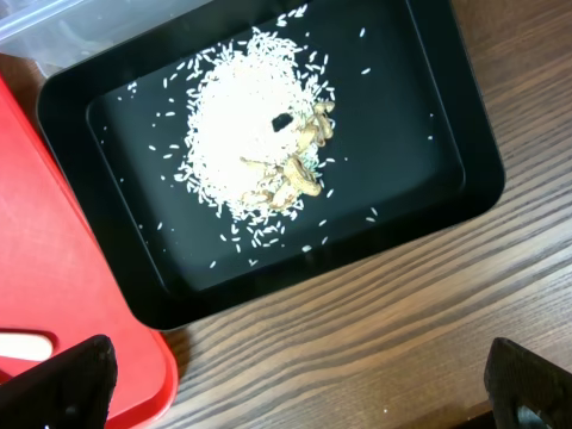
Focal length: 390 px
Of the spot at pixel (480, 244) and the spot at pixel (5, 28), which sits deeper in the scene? spot at pixel (480, 244)
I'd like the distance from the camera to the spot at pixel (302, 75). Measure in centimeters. 27.4
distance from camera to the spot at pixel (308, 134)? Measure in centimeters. 27.4
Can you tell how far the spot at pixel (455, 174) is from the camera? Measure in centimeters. 27.9
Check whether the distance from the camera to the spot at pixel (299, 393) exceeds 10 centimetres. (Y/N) Y
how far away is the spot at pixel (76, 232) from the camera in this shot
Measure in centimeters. 30.7
